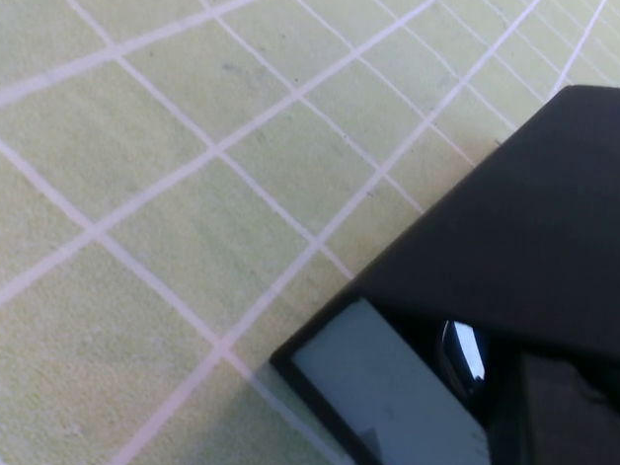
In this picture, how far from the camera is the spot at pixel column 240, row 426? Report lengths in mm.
130 millimetres, roughly.

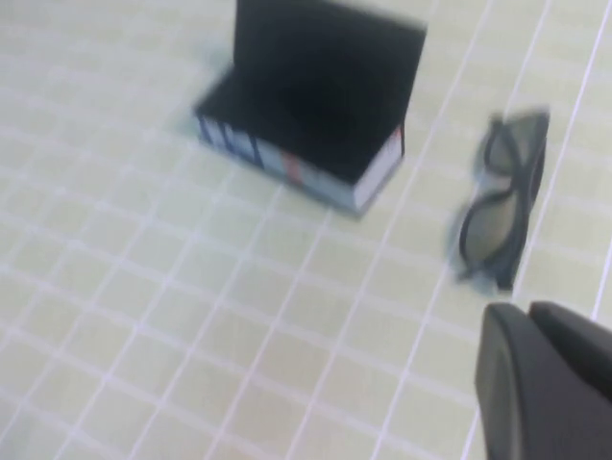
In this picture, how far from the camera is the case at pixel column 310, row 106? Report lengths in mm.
465 millimetres, roughly.

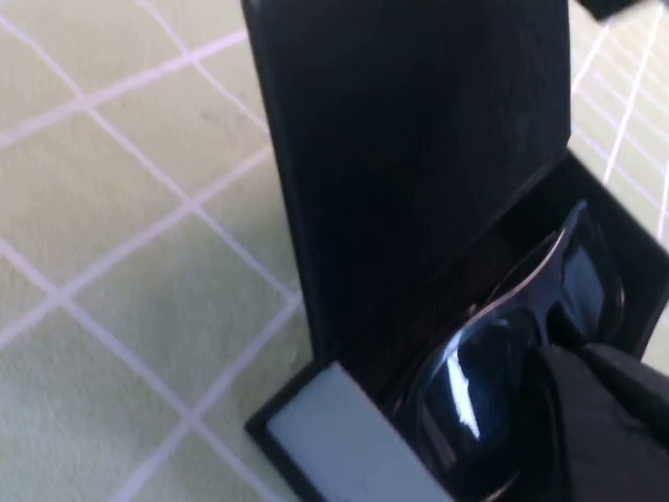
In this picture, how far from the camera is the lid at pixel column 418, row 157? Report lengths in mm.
147 millimetres, roughly.

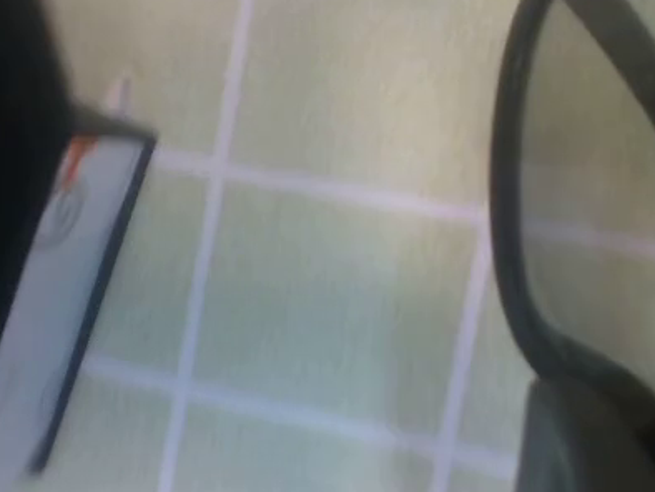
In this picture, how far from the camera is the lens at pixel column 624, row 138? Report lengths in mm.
167 millimetres, roughly.

